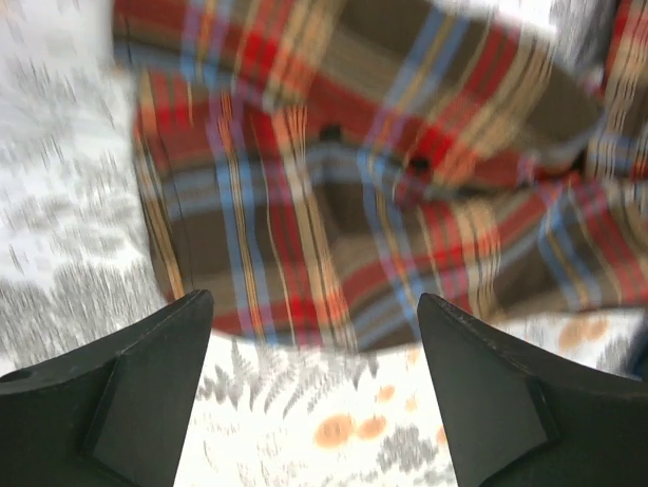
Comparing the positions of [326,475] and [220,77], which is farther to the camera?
[326,475]

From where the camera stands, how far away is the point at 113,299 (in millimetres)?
249

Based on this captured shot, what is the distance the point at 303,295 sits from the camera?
0.259 meters

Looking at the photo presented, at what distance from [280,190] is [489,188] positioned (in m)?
0.136

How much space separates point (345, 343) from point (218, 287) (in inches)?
3.58

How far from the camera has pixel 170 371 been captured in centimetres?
10.9

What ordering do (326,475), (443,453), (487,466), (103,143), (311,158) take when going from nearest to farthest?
(487,466) → (103,143) → (311,158) → (326,475) → (443,453)

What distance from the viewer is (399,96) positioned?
0.237 meters

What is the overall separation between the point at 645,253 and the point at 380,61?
0.235m

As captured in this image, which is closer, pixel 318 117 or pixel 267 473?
pixel 318 117

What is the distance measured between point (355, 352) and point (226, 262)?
0.106m

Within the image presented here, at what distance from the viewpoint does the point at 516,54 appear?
226mm

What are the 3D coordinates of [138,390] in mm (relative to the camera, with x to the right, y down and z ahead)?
(-41, 32, 90)

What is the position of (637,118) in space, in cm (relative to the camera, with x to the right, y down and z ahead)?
(23.5, -9.3, 31.2)

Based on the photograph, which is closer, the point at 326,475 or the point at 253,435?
the point at 253,435

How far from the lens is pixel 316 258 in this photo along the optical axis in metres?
0.253

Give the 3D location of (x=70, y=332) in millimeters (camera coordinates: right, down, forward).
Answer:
(-154, 54, 246)

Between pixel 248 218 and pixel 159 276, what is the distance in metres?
0.065

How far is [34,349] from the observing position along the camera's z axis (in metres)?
0.241

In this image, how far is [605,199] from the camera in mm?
303

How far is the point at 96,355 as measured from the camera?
85 millimetres

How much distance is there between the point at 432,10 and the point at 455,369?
18.7 centimetres

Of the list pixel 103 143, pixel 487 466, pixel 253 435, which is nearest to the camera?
pixel 487 466
